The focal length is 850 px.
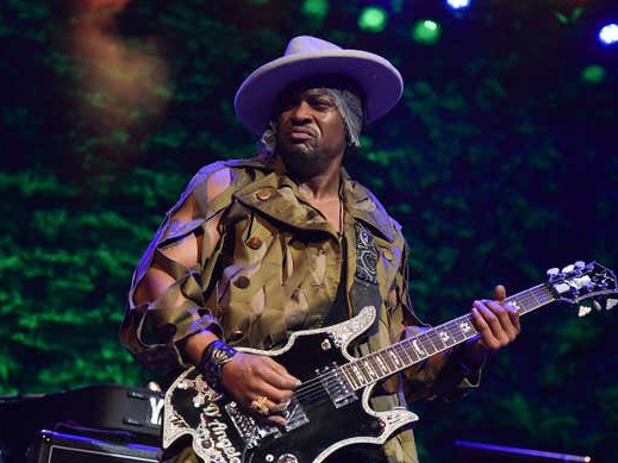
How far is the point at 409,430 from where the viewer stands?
2742 mm

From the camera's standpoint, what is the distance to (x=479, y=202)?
20.7ft

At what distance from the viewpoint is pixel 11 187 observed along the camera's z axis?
5.66 meters

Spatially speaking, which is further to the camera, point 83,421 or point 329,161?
point 83,421

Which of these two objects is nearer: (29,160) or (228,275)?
(228,275)

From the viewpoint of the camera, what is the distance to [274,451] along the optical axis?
238 centimetres

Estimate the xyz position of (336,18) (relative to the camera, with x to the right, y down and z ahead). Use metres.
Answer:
(0.20, -1.58, 6.30)

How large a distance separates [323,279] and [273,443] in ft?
1.98

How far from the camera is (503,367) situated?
6.11 meters

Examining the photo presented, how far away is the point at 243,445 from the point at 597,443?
14.1 feet

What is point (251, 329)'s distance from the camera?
8.60ft

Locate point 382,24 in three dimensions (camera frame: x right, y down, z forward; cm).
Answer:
(55, -154, 632)

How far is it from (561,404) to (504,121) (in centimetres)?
211

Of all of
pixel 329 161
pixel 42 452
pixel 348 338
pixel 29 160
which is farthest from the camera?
pixel 29 160

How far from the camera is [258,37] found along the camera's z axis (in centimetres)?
620

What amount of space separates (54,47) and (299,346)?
4.11 metres

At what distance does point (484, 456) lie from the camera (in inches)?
188

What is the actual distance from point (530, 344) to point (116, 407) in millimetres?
3152

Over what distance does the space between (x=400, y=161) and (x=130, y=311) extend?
391 centimetres

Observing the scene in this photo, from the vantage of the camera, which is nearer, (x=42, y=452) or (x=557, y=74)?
(x=42, y=452)

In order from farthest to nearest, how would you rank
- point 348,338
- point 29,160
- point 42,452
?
point 29,160, point 42,452, point 348,338

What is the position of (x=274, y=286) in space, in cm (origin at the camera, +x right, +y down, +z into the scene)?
(-11, 17, 271)

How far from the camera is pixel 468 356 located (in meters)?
2.95
